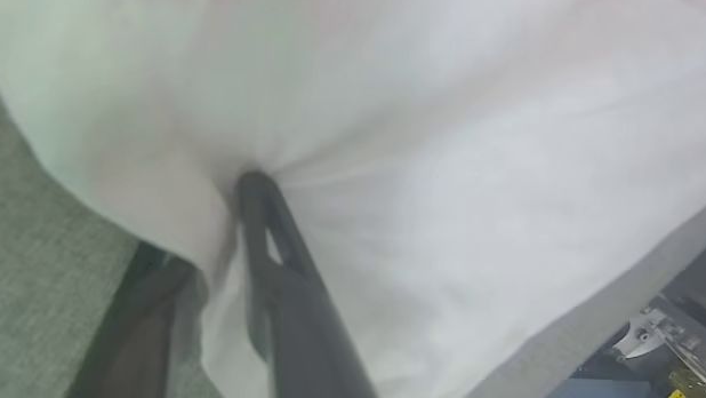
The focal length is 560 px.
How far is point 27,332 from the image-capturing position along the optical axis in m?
0.08

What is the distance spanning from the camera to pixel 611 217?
5.34 inches

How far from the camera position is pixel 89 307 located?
8.0 cm

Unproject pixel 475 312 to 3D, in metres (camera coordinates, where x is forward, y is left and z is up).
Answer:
(0.131, -0.026, -0.025)

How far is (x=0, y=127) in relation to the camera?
2.51 inches

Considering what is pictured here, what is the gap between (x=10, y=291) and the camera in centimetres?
7.4

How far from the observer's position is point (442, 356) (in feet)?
0.43

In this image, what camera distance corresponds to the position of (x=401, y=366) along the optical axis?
0.13m

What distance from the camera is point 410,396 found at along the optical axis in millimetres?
133

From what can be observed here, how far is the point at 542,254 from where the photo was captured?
0.433 ft
